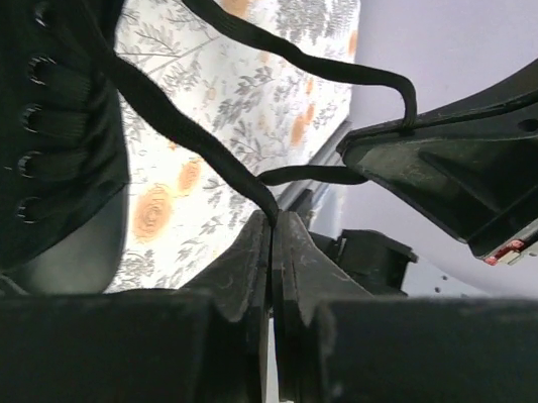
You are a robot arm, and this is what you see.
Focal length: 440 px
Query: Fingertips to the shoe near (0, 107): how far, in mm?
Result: 94 millimeters
